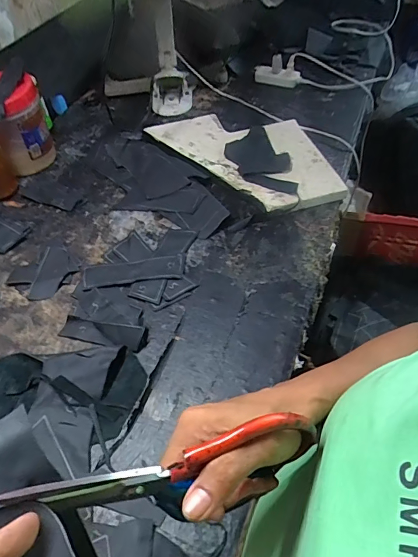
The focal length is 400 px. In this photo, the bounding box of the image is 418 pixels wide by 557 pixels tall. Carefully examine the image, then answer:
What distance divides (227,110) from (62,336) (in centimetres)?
56.8

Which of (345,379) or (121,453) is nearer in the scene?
(345,379)

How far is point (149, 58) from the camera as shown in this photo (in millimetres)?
829

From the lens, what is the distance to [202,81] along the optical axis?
2.849ft

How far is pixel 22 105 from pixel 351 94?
64.0cm

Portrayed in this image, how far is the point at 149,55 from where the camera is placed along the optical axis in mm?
824

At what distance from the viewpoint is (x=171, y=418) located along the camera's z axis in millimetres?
437

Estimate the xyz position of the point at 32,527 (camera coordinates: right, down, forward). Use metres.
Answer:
(-0.078, 0.110, 0.179)

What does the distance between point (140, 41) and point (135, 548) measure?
0.834m

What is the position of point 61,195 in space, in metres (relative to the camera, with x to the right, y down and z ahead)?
(-0.254, -0.142, 0.698)

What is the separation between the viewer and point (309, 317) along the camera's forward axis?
0.523 metres

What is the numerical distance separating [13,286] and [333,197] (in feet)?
1.633

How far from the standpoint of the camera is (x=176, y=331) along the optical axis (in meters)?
0.510

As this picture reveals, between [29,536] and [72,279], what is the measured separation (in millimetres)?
427

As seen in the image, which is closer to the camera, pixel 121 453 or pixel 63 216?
pixel 121 453

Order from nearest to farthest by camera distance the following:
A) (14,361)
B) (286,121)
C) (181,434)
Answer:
(181,434) < (14,361) < (286,121)

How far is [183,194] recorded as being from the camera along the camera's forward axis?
667 millimetres

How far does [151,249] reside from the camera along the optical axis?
1.976 ft

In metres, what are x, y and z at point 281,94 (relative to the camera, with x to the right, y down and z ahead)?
(0.153, -0.390, 0.861)

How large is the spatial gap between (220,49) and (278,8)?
261mm

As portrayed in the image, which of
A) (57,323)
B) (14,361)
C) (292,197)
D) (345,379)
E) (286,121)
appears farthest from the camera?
(286,121)

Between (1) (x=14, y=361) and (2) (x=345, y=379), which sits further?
(1) (x=14, y=361)

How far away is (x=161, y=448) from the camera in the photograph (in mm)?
419
